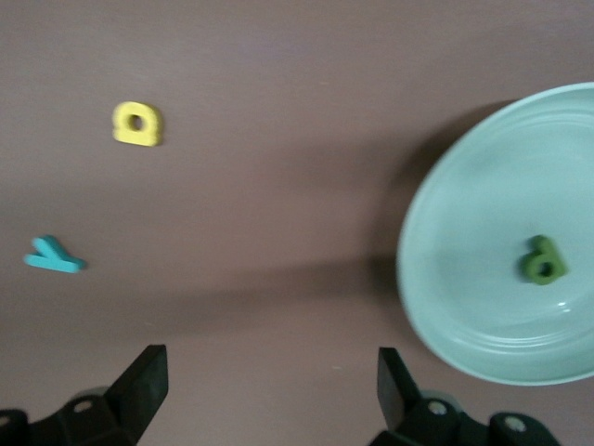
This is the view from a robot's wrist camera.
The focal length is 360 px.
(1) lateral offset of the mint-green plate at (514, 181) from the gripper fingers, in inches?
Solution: 5.9in right.
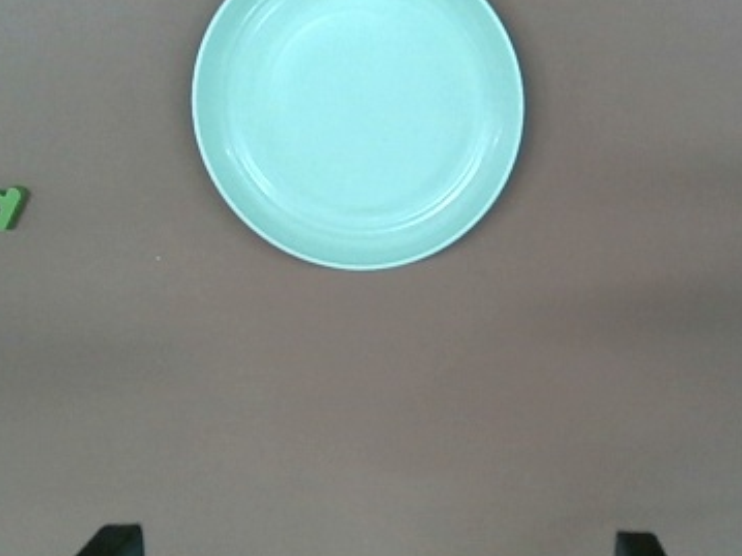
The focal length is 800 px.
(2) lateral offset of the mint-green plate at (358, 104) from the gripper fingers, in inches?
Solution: 1.4in left.
